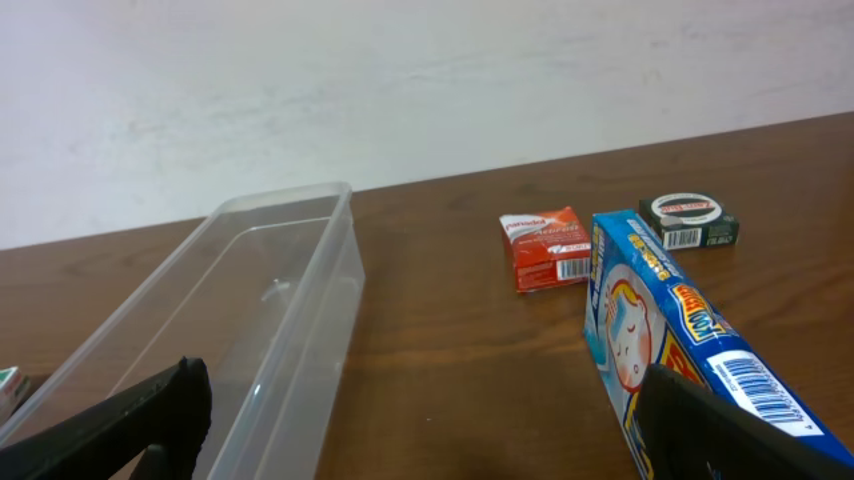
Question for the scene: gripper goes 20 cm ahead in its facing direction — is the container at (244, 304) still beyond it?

Yep.

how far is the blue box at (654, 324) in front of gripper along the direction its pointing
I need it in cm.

9.6 cm.

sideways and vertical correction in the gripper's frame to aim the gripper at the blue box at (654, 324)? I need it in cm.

Right 10.8 cm, down 4.9 cm.

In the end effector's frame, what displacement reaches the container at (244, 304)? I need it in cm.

Left 16.7 cm, down 15.1 cm, forward 26.6 cm.

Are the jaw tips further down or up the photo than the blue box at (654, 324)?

Down.

